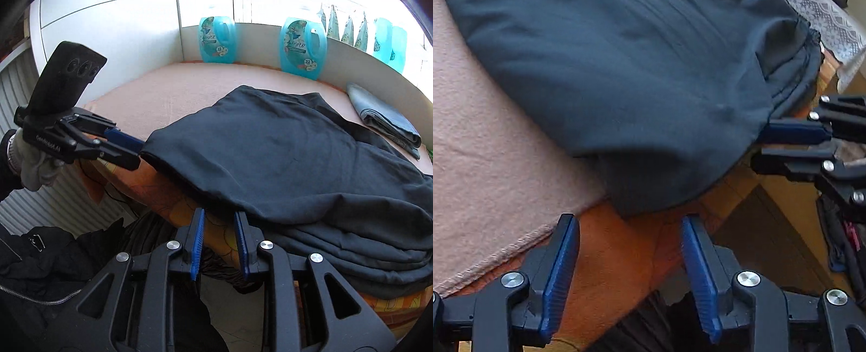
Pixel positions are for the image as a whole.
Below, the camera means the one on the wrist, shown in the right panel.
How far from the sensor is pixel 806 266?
639 millimetres

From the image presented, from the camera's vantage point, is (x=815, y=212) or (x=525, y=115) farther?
(x=815, y=212)

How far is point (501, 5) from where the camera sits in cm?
16.7

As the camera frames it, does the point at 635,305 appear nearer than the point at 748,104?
Yes

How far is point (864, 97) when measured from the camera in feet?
0.642

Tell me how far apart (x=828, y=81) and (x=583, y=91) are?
0.480 meters

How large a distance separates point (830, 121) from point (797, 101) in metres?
0.097

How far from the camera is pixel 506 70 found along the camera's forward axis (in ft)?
0.472

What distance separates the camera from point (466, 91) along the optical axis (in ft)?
0.466

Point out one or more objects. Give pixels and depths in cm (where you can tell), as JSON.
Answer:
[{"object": "dark pants", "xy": [616, 51]}, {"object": "orange patterned cloth", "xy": [625, 255], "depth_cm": 14.4}]

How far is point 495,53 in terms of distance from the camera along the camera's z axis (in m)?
0.147

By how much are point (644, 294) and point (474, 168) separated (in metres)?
0.100

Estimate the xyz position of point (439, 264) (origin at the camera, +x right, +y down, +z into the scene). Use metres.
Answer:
(-0.086, 0.040, 0.101)

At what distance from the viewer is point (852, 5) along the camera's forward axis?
1.603 meters

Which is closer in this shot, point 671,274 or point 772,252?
point 671,274

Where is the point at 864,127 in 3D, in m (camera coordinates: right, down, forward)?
(0.156, -0.030, 0.179)

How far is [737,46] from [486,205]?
27.0 centimetres

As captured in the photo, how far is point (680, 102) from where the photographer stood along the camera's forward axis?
0.478ft
